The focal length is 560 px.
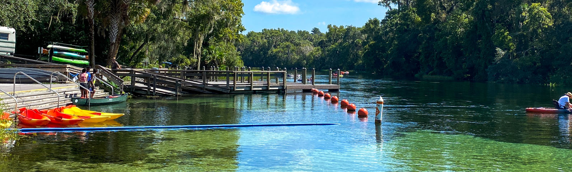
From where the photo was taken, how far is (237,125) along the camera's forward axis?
17.8 m

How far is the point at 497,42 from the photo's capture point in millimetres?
66860

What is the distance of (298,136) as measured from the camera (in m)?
16.2

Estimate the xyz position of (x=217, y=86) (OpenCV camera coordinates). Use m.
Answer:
(-4.13, 0.02, 34.42)

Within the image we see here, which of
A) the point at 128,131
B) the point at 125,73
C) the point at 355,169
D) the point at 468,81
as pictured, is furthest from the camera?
the point at 468,81

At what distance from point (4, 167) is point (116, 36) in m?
26.6

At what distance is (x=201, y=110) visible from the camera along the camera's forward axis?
944 inches

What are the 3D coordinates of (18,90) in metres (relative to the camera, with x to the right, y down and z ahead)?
(-10.29, 0.18, 22.28)

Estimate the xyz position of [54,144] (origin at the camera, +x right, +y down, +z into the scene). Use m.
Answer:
(-5.54, 1.39, 13.83)

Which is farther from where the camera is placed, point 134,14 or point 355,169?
point 134,14

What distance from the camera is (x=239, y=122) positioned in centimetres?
1965

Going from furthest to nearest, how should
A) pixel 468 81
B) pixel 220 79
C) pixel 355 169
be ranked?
pixel 468 81 > pixel 220 79 > pixel 355 169

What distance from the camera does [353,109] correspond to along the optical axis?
79.7 feet

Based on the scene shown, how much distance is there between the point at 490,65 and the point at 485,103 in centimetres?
4000

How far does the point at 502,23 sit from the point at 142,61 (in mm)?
44889

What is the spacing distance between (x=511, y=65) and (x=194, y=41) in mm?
36926

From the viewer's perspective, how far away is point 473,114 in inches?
946

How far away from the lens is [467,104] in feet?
99.4

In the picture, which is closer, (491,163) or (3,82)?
(491,163)

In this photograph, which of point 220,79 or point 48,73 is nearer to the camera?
point 48,73

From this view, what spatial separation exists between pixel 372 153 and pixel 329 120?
7.43 m

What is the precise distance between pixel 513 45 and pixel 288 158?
59.3 metres

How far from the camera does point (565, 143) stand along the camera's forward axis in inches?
590
